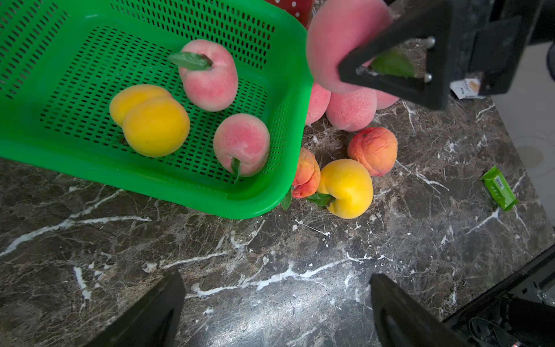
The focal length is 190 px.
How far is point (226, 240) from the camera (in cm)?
27.8
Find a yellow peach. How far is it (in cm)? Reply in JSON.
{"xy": [345, 192], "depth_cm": 26.6}
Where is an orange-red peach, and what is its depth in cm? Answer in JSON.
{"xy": [306, 174], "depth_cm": 25.9}
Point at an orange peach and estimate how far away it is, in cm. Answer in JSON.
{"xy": [373, 150], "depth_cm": 29.9}
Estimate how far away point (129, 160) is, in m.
0.264
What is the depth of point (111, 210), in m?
0.253
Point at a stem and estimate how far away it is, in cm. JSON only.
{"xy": [207, 60], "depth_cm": 24.3}
